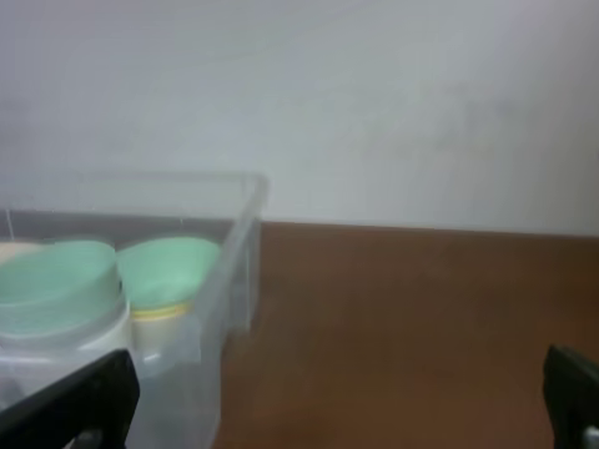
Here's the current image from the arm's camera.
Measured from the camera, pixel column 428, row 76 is 53.9 centimeters away.
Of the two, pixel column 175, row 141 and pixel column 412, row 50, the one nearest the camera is pixel column 412, row 50.
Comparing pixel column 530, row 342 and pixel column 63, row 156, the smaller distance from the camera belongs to pixel column 530, row 342.
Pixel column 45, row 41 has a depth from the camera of 60.5 centimeters.
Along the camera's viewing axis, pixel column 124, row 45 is 58.9 centimeters out.
